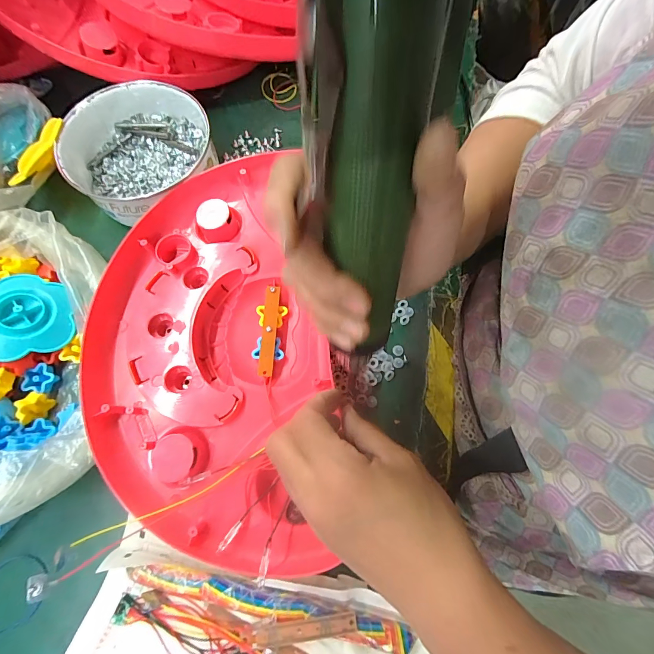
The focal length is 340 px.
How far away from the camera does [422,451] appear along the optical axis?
28.9cm

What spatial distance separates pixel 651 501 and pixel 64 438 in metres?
0.345

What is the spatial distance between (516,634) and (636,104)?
0.769 feet

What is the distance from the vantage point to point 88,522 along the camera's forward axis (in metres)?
0.273

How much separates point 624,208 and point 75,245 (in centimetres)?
40.1

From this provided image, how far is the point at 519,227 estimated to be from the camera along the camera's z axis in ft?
0.630

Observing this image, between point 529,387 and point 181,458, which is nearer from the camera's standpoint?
point 529,387

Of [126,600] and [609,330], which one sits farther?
[126,600]

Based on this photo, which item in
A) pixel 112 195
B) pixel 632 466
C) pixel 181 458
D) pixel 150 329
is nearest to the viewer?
pixel 632 466

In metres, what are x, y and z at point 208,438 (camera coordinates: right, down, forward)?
(-0.092, 0.086, 0.261)

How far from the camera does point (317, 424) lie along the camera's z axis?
19.5 cm

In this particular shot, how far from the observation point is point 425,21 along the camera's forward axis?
105 mm

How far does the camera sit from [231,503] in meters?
0.248

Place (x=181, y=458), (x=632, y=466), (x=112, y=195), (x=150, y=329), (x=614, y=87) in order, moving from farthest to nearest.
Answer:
(x=112, y=195), (x=150, y=329), (x=181, y=458), (x=614, y=87), (x=632, y=466)

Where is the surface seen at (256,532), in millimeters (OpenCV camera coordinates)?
(-50, 146, 239)

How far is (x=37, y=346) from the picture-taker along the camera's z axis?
28.7cm

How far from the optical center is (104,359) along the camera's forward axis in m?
0.278

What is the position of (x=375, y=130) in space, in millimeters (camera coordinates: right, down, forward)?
(18, -74, 127)

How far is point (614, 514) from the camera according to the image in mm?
150

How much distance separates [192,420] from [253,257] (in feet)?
0.488

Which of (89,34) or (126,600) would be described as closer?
(126,600)

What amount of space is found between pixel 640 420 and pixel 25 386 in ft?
1.365

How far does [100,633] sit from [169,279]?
0.266 metres
